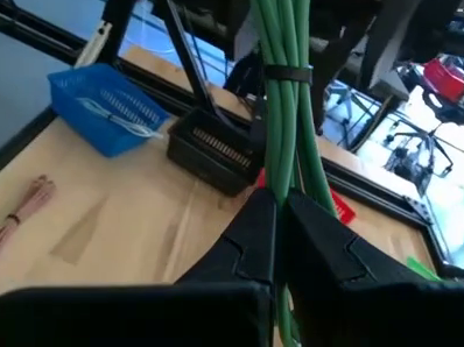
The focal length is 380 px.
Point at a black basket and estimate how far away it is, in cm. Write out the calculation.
Pixel: (194, 133)
Endpoints: (174, 125), (255, 177)
Apparent size = sqrt((255 - 174)^2 + (177 - 125)^2) = 96 px
Actual size: about 15.6 cm
Distance from the camera = focal length * actual size / apparent size = 380 * 15.6 / 96 = 61.8 cm
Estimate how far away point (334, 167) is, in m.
0.809
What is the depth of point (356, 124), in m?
3.212
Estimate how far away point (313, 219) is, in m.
0.082
